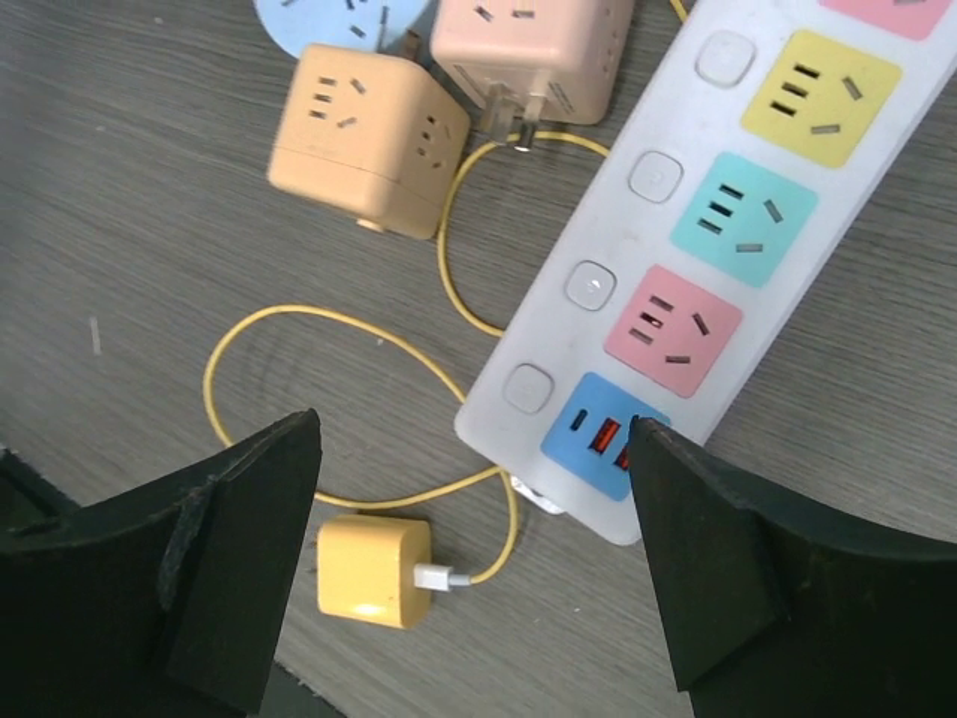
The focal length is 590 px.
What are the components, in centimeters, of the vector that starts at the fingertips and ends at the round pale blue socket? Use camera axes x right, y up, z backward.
-4.4, 15.8, -9.5
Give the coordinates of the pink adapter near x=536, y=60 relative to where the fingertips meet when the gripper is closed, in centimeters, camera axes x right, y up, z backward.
2.1, 11.6, -4.1
